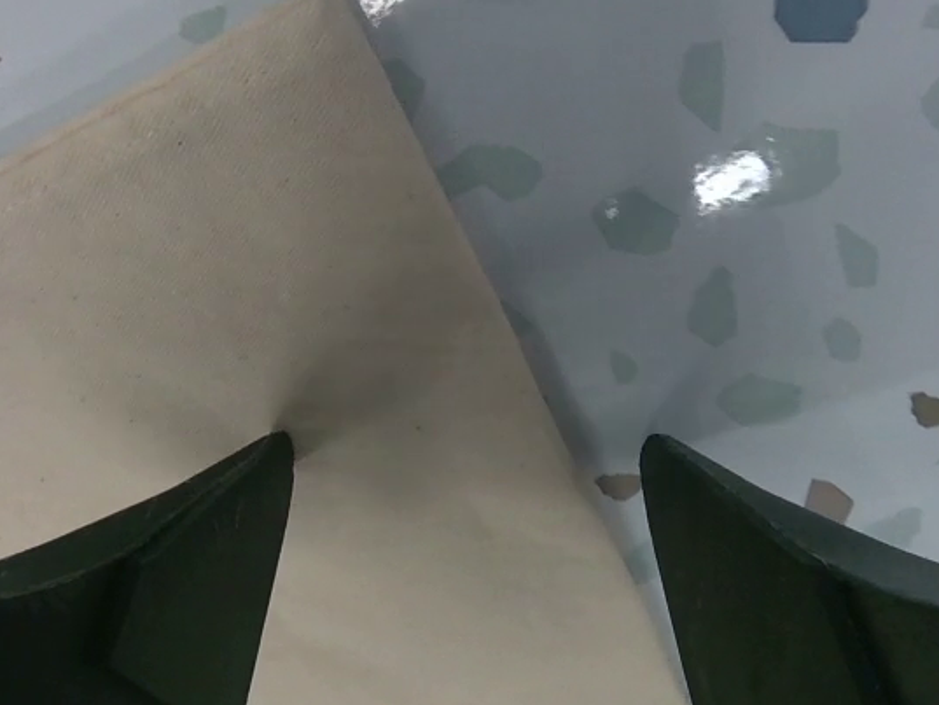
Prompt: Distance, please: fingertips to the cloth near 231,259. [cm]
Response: 6.2 centimetres

